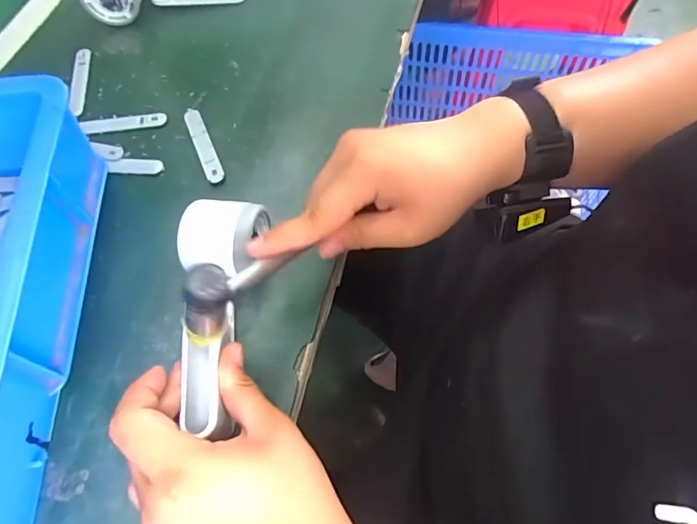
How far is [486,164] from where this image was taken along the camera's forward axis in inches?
11.95

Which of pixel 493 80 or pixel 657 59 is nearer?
pixel 657 59

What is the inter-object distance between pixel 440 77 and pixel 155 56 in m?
0.77

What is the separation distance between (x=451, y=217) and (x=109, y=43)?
1.402ft

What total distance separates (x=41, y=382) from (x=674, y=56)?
49.6 centimetres

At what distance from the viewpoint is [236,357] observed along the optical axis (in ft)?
0.98

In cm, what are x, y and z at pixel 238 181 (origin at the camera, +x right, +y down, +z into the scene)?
(-9.5, -7.0, 40.7)

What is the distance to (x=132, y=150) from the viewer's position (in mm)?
433

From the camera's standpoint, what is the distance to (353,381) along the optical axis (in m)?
1.04

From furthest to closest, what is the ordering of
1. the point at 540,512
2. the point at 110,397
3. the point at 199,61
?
the point at 199,61
the point at 110,397
the point at 540,512

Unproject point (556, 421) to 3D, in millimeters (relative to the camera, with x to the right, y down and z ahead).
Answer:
(120, 92, 271)

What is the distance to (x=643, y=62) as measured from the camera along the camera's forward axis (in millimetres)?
346

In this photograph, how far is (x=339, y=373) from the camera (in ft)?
3.42

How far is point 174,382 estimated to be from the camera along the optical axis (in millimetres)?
290

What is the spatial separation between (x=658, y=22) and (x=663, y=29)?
0.03 m

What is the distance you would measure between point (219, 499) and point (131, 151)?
32.8 cm

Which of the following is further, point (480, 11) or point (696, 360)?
point (480, 11)

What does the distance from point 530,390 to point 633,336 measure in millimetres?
73

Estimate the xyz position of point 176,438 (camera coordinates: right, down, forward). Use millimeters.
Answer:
(-86, 88, 235)

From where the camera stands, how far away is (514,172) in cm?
31.6

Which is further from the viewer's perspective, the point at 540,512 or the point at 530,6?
the point at 530,6

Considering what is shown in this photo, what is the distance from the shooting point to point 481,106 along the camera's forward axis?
12.92 inches

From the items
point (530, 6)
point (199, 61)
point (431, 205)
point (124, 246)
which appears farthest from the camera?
point (530, 6)
